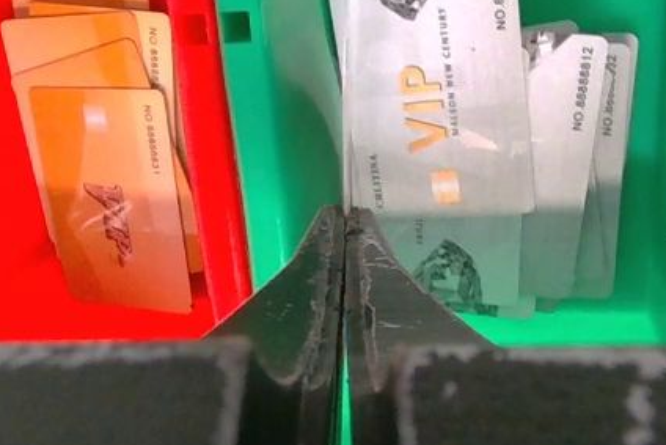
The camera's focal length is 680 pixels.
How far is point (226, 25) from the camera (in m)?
0.147
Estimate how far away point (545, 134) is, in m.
0.201
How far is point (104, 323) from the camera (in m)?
0.256
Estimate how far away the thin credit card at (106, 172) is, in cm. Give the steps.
Real span ≈ 8.3 cm
Edges: (95, 88), (125, 305)
Apparent span = √((125 - 95)² + (305 - 88)²) = 219 px
Depth = focal length × real span / apparent span = 680 × 8.3 / 219 = 25.8 cm
